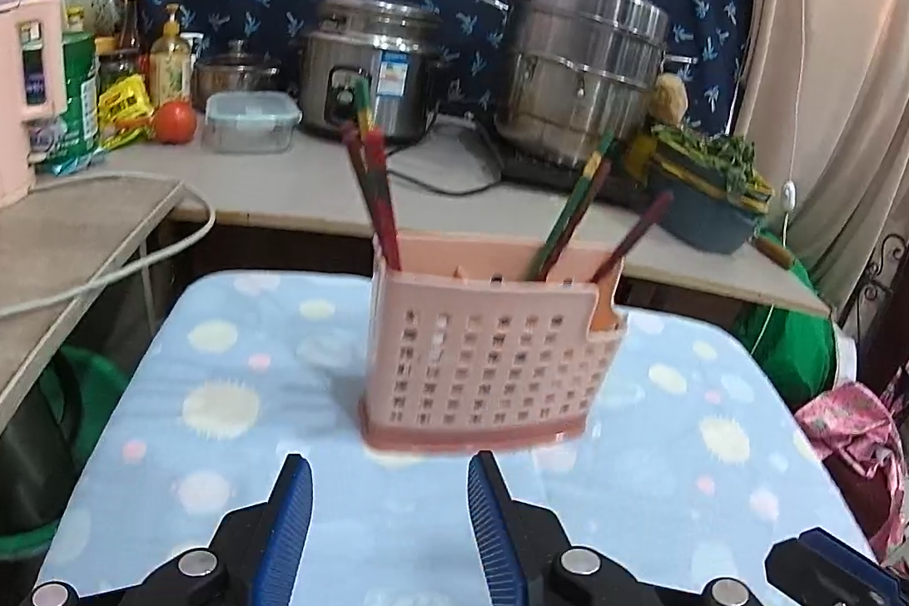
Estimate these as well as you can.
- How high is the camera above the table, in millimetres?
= 285
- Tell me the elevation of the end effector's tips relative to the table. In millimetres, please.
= 180
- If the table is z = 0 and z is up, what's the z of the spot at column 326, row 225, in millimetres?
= 31
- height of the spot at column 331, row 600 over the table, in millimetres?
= 0
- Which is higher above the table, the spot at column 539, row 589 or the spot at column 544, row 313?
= spot at column 539, row 589
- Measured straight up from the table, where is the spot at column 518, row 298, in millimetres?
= 134
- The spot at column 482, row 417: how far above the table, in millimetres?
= 33
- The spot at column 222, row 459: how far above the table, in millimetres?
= 0
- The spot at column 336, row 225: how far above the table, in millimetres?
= 32
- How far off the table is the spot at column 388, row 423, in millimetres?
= 25
